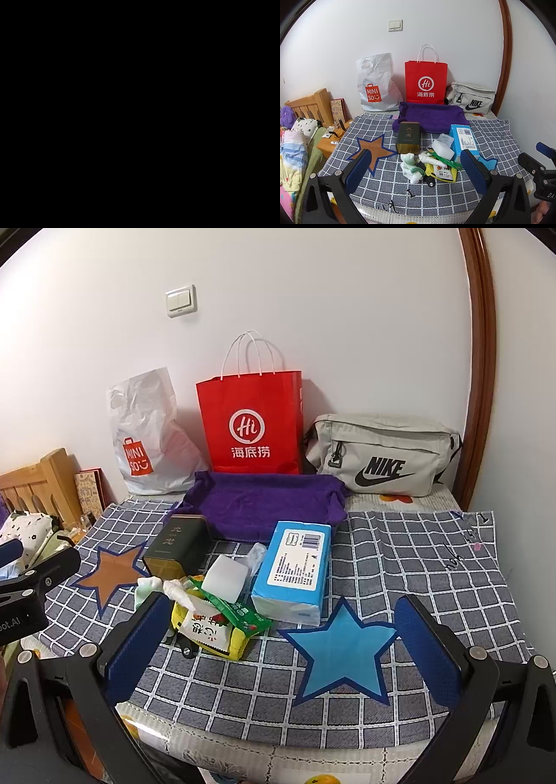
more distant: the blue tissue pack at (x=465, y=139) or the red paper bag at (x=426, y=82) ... red paper bag
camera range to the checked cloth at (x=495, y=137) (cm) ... 42
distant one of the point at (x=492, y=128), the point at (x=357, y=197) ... point at (x=492, y=128)
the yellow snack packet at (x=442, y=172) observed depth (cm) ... 27
